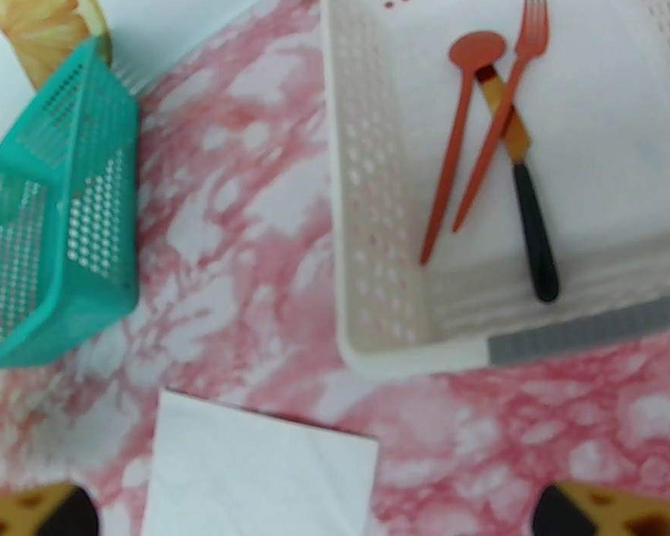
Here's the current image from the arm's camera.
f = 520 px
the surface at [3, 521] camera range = 6.4 cm
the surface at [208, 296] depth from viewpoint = 39.3 cm
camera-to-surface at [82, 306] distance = 38.1 cm
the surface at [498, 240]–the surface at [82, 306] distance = 31.9 cm
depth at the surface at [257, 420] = 33.0 cm
